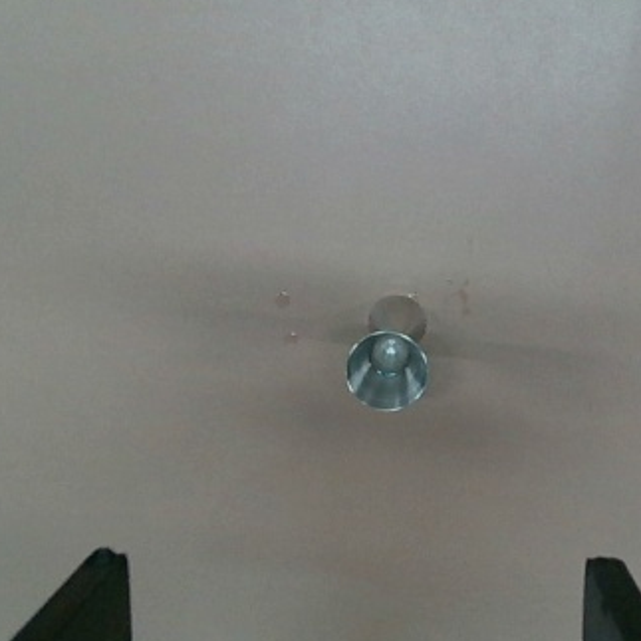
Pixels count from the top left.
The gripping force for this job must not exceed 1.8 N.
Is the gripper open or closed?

The gripper is open.

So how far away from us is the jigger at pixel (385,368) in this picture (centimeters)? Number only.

46.4

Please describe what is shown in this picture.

A shiny metal object with a flared, cup-like opening stands on a plain greyish surface with a few small marks or droplets nearby, and two dark gripper fingers are visible at the bottom corners.

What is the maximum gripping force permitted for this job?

The maximum permitted gripping force is 1.8 N.

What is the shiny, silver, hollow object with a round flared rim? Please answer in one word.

Jigger

